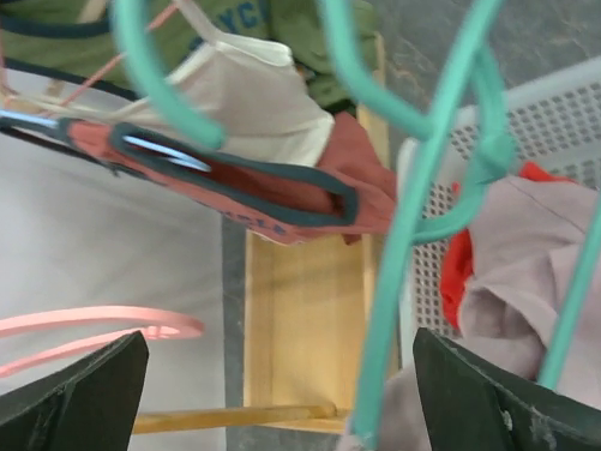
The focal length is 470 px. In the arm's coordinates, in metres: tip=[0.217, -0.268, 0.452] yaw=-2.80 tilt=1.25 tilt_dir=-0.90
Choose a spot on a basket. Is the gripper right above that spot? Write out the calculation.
Basket: pixel (568, 116)
Going straight down, the gripper lands at: (599, 374)
Offset right in the image ≈ 0.020 m (measured parallel to the ground, though from here the point appears left of the landing spot)
Offset up in the image ≈ 0.242 m
Image right, in the arm's axes = (cos(yaw), sin(yaw)) = (cos(-2.80), sin(-2.80)) = (-0.942, -0.335)
Image up, in the arm's axes = (-sin(yaw), cos(yaw)) = (0.335, -0.942)
Move = offset right · image right + offset up · image up = 0.020 · (-0.942, -0.335) + 0.242 · (0.335, -0.942) = (0.062, -0.235) m
Target = tip + move = (0.217, -0.268) + (0.062, -0.235) = (0.279, -0.503) m
Length of the move = √(0.062² + (-0.235)²) = 0.243 m
Lined up (within 0.02 m)? 0.243 ≥ 0.02, so no
